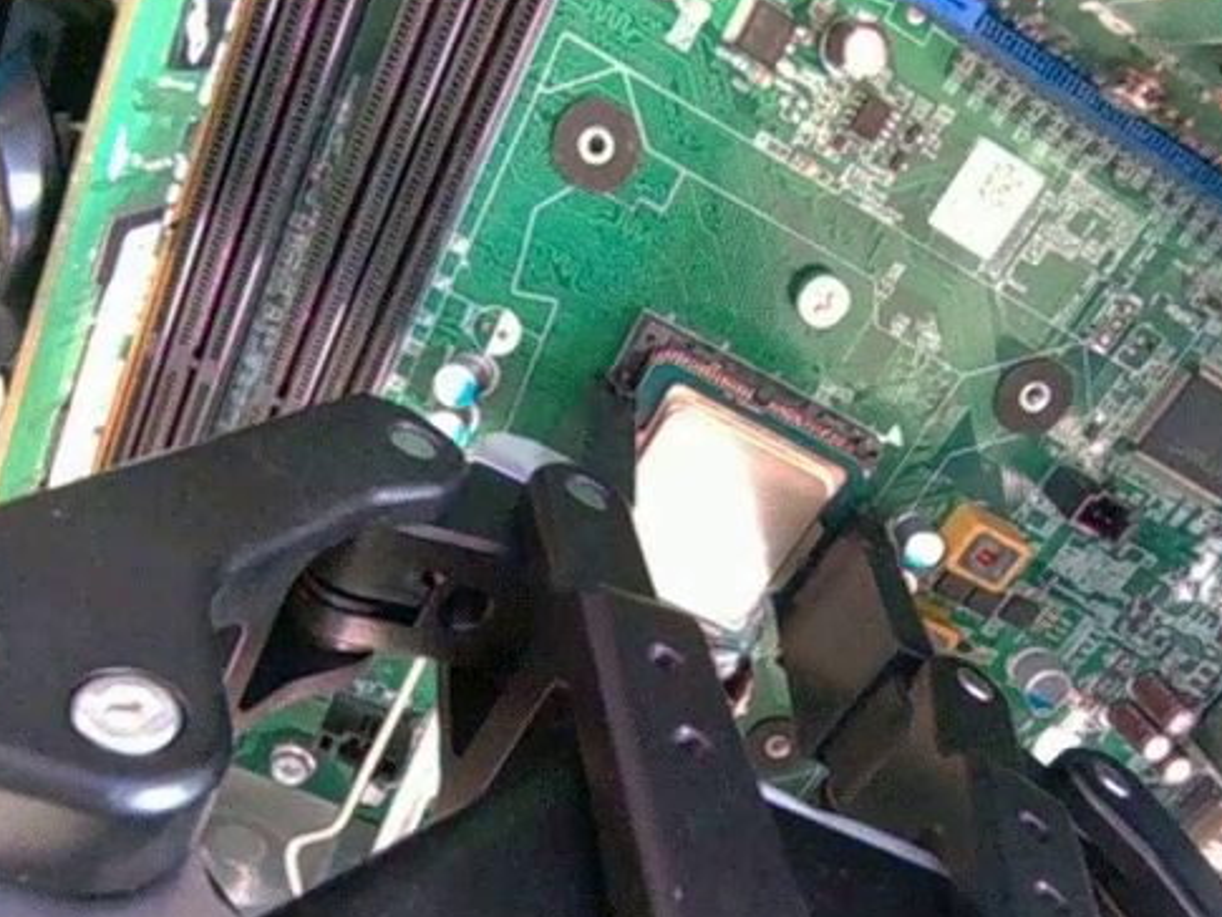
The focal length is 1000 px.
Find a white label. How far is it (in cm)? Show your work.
Location: (993, 190)
Endpoints: (956, 180), (1020, 221)
Span in pixels = sqrt((1020 - 956)**2 + (221 - 180)**2) = 76 px
True span ~ 1.1 cm
Distance from the camera = focal length * true span / span in pixels = 1000 * 1.1 / 76 = 14.5 cm
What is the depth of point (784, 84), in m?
0.133
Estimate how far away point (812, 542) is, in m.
0.158
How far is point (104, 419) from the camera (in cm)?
13.7
